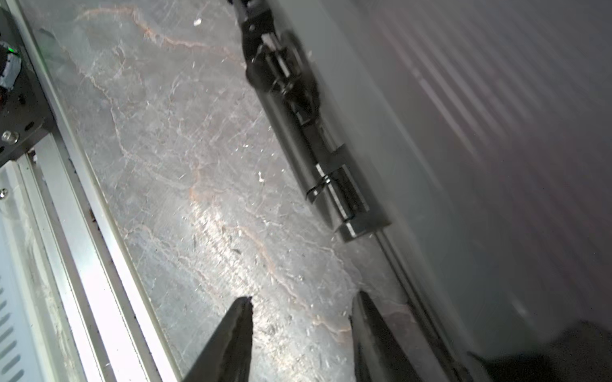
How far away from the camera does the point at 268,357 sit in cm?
18.5

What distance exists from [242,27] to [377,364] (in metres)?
0.15

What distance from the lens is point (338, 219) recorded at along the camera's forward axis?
0.400 ft

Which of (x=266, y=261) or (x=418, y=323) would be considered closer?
(x=418, y=323)

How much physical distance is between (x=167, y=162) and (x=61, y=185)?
0.356 ft

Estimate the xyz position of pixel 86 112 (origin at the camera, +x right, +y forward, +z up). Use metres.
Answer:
(-0.216, 0.254, 0.072)

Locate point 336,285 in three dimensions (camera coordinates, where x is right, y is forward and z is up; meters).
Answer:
(0.020, 0.186, -0.057)

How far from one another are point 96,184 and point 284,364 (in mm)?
211

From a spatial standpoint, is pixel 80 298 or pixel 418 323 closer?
pixel 418 323

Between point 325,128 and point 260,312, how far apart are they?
0.416 feet

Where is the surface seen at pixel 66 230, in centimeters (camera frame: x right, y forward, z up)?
(-20.8, 23.3, -3.2)

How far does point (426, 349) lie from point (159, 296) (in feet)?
0.60

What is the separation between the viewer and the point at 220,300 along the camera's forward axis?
0.20 m

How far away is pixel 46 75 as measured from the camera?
0.27 metres

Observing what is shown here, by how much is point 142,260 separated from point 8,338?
0.406ft

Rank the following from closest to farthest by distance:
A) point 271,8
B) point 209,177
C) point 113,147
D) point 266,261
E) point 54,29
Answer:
1. point 271,8
2. point 266,261
3. point 209,177
4. point 113,147
5. point 54,29

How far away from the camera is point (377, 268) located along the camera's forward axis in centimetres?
18.3

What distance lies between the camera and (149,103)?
24.2 cm

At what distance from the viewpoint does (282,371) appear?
0.18 m

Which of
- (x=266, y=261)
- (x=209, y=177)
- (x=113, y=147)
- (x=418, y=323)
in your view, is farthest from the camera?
(x=113, y=147)

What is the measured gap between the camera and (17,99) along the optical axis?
25.8cm

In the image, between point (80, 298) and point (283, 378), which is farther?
point (80, 298)

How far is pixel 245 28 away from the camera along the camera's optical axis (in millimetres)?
144
